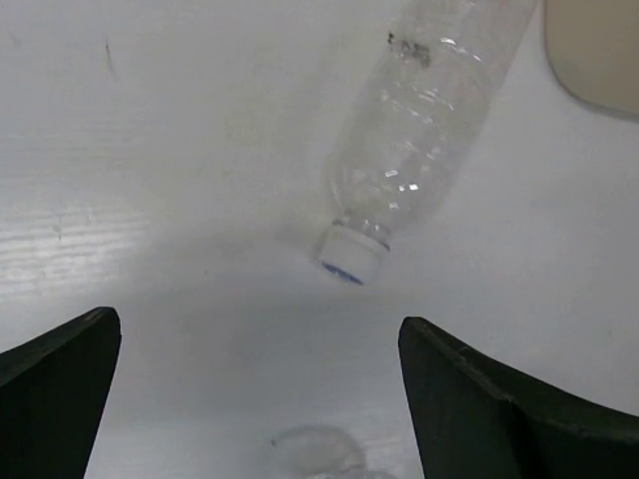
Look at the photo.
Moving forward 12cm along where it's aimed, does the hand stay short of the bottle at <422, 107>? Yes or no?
yes

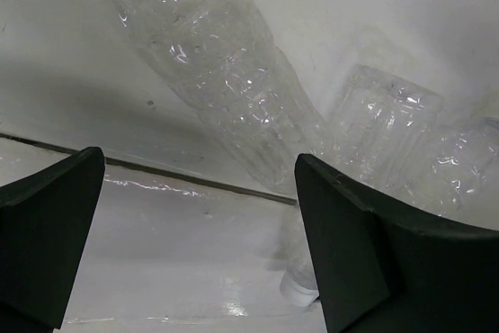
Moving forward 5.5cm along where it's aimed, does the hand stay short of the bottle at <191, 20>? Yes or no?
yes

